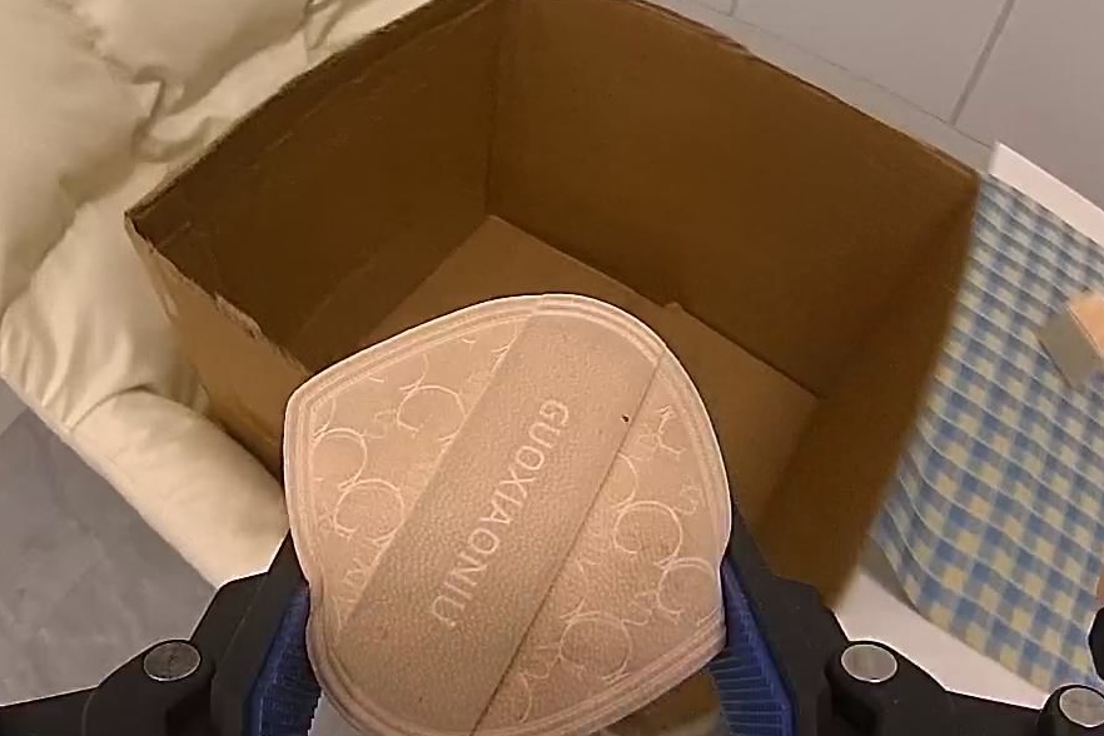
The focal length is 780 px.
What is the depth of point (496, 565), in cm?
10.3
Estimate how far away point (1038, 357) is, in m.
0.505
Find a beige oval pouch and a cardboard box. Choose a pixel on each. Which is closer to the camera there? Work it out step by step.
Beige oval pouch: pixel (508, 487), depth ≈ 10.7 cm
Cardboard box: pixel (536, 130), depth ≈ 51.3 cm
Comparison: 10.7 < 51.3
Closer: beige oval pouch
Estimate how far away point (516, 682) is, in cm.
9.7
